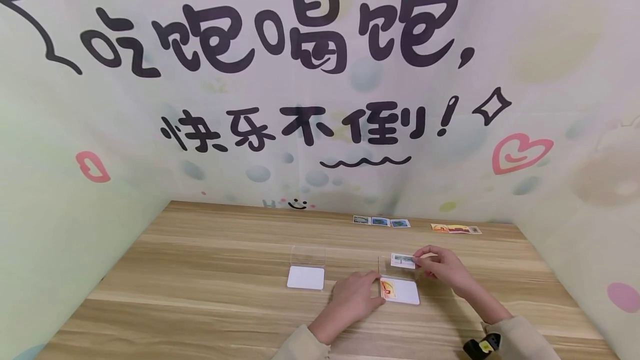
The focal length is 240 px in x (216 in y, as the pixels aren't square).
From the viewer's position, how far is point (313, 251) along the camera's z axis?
1.899ft

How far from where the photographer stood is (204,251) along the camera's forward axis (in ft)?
1.860

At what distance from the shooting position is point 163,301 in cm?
46.9

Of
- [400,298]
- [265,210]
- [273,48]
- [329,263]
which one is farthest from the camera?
[265,210]

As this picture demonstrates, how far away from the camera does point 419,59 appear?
372mm

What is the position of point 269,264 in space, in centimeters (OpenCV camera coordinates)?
(-11.8, 21.3, 54.4)

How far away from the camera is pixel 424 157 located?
513 millimetres

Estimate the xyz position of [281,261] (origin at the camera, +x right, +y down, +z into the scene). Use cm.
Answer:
(-9.1, 20.7, 55.0)

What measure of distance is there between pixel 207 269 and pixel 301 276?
21.1 cm

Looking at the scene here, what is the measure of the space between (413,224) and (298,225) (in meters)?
0.320

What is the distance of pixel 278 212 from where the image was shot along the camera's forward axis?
2.261 feet

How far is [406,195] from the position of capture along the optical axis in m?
0.617

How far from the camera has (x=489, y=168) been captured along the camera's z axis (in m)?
0.549

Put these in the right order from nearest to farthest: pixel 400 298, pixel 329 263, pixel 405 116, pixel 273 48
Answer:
pixel 273 48, pixel 405 116, pixel 400 298, pixel 329 263

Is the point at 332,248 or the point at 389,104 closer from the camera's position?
the point at 389,104

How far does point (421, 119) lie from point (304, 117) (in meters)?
0.224

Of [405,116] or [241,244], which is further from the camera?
[241,244]

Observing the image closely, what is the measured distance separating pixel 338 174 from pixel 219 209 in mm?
370

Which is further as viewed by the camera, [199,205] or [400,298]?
[199,205]

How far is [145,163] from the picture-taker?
1.939ft

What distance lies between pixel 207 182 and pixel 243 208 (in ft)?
0.426

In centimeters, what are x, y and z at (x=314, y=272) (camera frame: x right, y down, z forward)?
(-1.4, 22.6, 52.7)

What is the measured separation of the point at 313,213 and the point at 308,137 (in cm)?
27.2
